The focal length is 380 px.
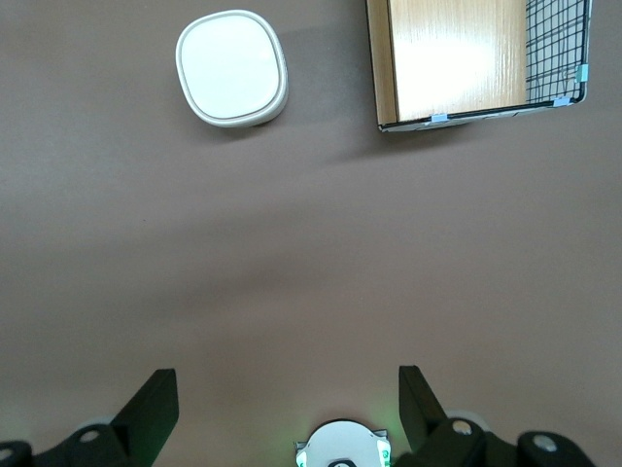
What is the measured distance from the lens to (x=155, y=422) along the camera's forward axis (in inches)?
4.73

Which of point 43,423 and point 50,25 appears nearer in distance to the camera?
point 50,25

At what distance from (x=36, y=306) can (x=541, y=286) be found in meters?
0.933

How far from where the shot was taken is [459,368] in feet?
2.364

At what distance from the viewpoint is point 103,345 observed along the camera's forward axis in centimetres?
71.1

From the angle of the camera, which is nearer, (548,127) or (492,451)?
(492,451)

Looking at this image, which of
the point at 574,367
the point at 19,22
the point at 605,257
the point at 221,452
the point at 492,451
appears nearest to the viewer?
the point at 492,451

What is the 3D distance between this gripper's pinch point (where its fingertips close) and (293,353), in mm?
586

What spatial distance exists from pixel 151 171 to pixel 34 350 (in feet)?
1.415

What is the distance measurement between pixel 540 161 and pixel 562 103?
0.290m

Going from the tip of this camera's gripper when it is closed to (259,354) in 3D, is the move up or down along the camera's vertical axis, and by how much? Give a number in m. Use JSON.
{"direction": "down", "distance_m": 0.177}

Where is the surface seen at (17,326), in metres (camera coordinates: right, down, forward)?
(-0.561, 0.174, 0.700)

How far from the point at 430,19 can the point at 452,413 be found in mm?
702

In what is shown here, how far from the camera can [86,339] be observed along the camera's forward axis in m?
0.707

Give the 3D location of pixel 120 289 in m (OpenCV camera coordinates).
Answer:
(-0.357, 0.101, 0.681)

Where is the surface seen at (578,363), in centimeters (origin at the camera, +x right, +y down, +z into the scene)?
(51.1, 25.1, 71.9)

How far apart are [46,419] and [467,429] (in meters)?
0.942

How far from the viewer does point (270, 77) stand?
46.2cm

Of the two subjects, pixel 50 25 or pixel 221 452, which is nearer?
pixel 50 25

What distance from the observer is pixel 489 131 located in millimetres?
609

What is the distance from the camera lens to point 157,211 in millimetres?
643

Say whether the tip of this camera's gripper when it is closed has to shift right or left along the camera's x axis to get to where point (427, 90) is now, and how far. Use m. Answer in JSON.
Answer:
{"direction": "right", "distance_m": 0.141}

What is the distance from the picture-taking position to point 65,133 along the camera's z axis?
2.001ft

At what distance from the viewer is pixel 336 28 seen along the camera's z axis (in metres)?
0.570

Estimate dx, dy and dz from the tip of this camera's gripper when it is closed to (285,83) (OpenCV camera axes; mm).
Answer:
(-28, -241, 310)

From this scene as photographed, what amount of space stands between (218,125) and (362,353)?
48.5 centimetres

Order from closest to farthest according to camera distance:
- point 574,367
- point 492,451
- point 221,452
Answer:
point 492,451, point 574,367, point 221,452
